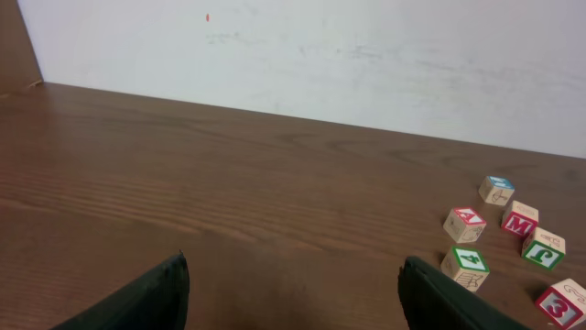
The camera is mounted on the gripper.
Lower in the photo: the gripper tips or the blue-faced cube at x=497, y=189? The gripper tips
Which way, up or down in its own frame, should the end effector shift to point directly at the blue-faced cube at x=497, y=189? Down
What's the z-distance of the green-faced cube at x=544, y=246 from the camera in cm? 32.9 cm
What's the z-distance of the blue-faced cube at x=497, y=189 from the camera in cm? 41.9 cm
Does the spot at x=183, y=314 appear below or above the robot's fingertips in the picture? Below
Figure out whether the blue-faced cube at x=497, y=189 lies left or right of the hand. Right
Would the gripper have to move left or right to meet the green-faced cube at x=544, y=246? Right
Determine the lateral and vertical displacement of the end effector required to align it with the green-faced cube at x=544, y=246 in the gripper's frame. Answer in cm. 27.9 cm right, 15.3 cm down
